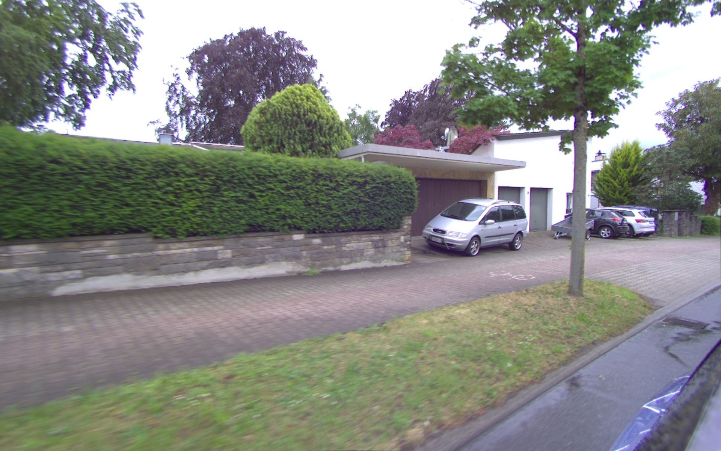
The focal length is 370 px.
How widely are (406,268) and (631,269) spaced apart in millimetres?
6166

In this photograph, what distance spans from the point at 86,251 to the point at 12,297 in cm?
99

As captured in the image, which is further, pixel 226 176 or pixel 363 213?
pixel 363 213

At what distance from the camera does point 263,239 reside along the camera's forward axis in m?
7.34

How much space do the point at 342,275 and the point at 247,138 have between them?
21.3 ft

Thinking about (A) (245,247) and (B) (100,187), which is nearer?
(B) (100,187)

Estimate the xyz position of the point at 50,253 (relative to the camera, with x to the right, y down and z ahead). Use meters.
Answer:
(-4.33, 0.44, 5.29)

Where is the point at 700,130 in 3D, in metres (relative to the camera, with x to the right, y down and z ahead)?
(27.02, -6.78, 29.18)

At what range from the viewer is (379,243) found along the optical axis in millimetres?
9255

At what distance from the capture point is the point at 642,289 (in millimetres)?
7562

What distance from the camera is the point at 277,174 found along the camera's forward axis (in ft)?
24.4

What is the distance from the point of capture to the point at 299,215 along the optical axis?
781 centimetres

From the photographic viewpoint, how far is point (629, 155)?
98.5 ft

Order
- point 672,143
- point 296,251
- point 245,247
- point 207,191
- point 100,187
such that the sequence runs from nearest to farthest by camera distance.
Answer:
point 100,187, point 207,191, point 245,247, point 296,251, point 672,143

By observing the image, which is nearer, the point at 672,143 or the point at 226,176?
the point at 226,176

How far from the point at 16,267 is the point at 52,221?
719 mm

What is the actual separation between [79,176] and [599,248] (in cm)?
1648

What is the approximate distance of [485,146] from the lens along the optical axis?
1737cm

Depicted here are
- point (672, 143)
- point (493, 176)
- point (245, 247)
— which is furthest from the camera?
point (672, 143)

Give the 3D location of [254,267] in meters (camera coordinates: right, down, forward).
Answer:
(-1.98, 0.87, 7.24)

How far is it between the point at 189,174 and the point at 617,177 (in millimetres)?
34108

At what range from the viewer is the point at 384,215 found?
915cm

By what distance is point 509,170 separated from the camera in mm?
17626
